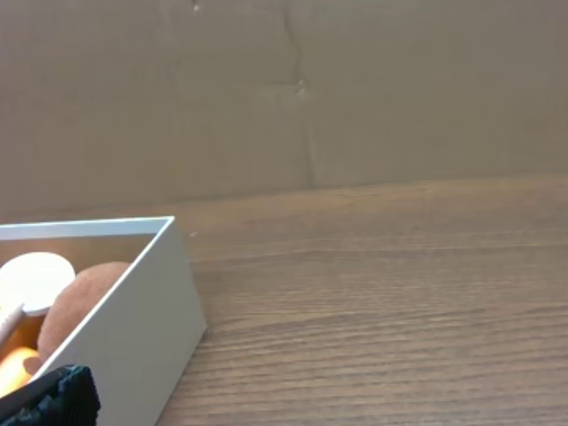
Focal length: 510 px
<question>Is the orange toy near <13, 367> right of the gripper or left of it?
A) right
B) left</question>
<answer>B) left</answer>
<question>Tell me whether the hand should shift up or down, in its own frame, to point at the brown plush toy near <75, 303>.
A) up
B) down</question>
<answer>B) down</answer>
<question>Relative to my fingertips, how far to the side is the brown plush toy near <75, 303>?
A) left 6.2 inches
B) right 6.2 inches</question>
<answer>A) left 6.2 inches</answer>
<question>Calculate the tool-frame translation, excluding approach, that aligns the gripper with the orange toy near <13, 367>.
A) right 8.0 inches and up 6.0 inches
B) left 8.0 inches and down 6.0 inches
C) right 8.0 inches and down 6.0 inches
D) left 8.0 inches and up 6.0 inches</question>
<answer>B) left 8.0 inches and down 6.0 inches</answer>
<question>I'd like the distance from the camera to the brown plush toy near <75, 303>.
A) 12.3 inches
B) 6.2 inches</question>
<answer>A) 12.3 inches</answer>
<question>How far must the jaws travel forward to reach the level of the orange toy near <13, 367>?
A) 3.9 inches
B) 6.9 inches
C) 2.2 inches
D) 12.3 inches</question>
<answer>B) 6.9 inches</answer>
